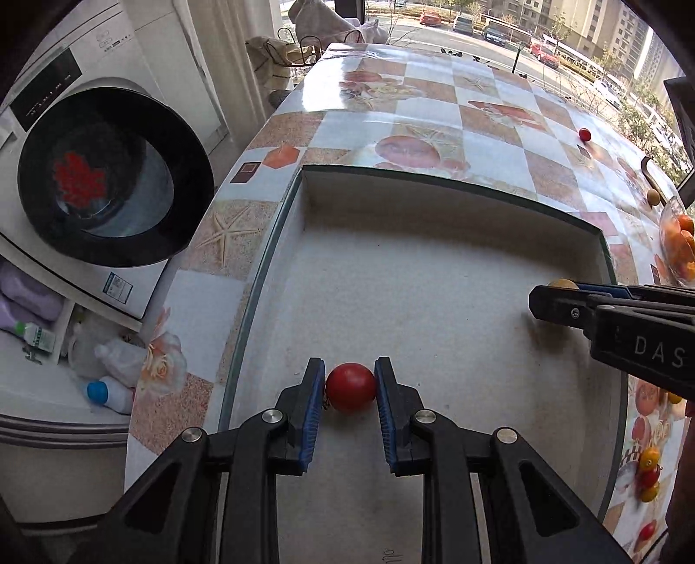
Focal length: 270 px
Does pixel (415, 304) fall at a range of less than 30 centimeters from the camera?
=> Yes
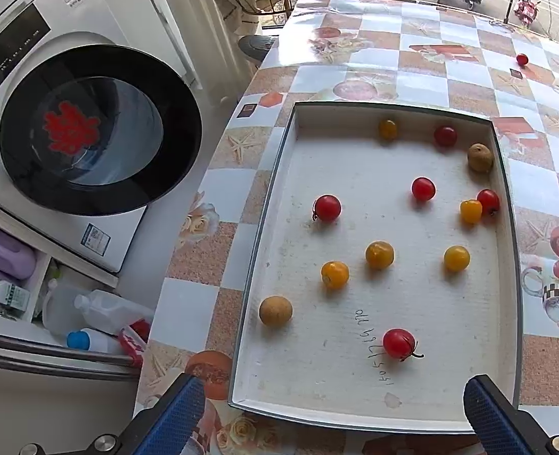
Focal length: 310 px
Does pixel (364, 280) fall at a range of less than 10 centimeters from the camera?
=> No
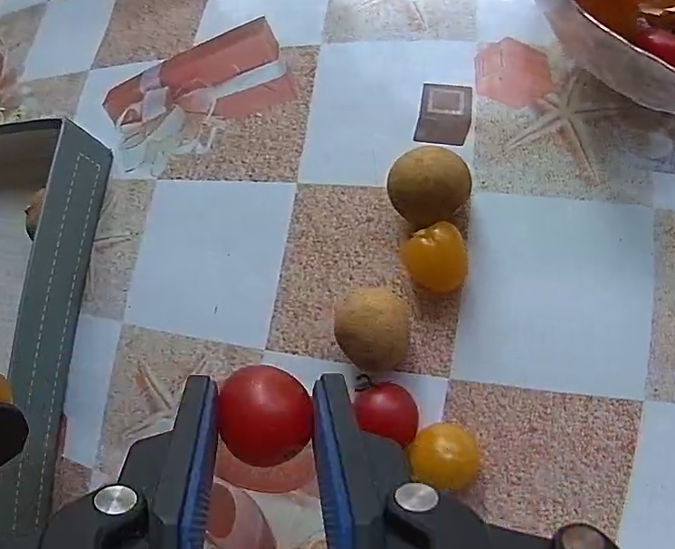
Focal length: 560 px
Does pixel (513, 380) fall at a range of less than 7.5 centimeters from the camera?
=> No
